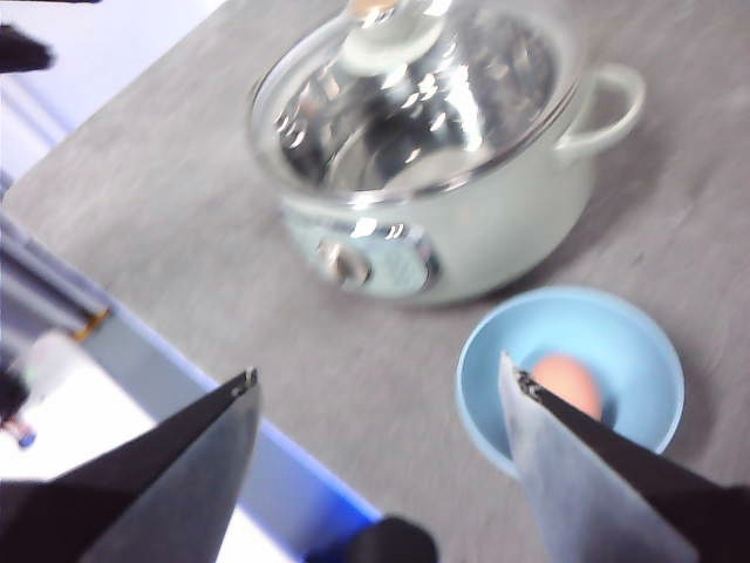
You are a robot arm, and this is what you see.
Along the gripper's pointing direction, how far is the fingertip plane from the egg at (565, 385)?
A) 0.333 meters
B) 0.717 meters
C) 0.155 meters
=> C
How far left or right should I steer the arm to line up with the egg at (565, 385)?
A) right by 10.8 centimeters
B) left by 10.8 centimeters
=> A
